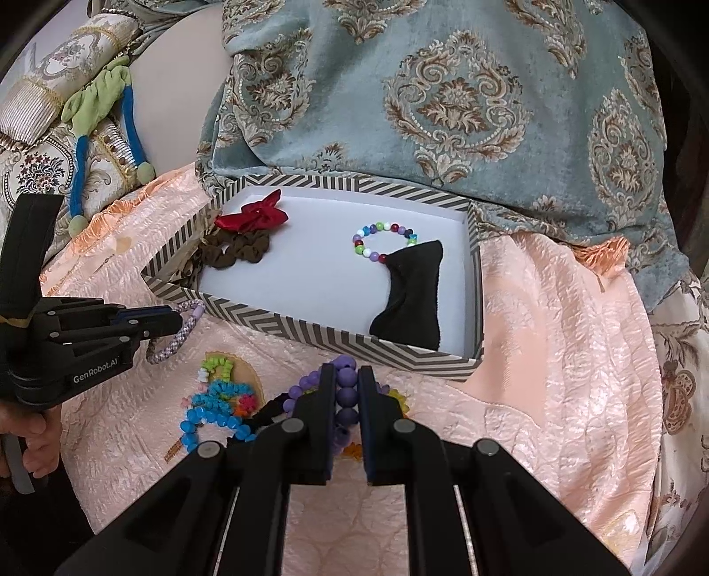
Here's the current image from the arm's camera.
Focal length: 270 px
farther item, the point at (432, 407) vs the point at (324, 68): point at (324, 68)
farther item, the point at (349, 227) vs the point at (192, 447): point at (349, 227)
farther item, the point at (406, 133) vs the point at (350, 505): point at (406, 133)
estimated depth of the point at (544, 281) (mm): 251
